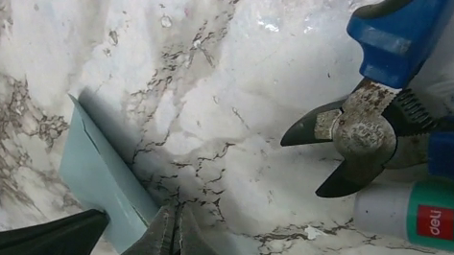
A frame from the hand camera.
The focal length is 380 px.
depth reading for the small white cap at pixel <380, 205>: 11.2 centimeters
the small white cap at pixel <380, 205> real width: 1.5 centimeters
